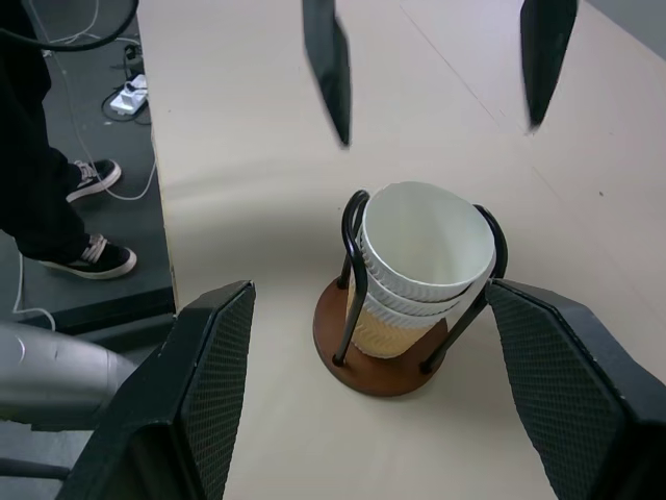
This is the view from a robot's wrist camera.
How much distance separates the camera from the point at (612, 403)? In centimetres, please. 6.0 cm
How much distance separates the camera from the point at (401, 45)? In centimetres, please. 58.0 cm
How much distance separates the camera from the point at (153, 44)? In centimetres, please. 50.1 cm
How much distance separates the camera from the point at (56, 379)? In centimetres, please. 41.9 cm
How much distance separates the camera from the point at (33, 193)? In centimetres, please. 91.0 cm
How much distance separates the camera from the point at (116, 241)? In centimetres, please. 119.2 cm
In this image, is the point at (608, 236) over 20 cm away from the camera? Yes or no? yes
